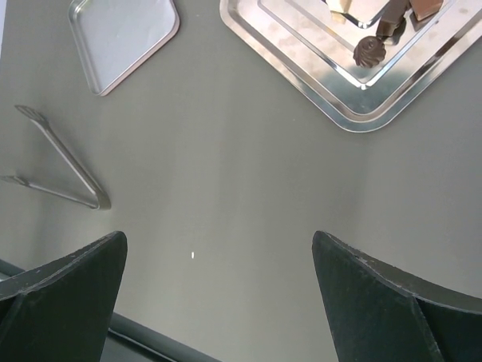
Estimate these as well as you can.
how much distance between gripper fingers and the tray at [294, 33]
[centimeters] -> 29.6 centimeters
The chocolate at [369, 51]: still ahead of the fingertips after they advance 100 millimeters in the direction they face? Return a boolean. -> True
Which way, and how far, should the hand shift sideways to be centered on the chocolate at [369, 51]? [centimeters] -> 14.1 centimeters to the right
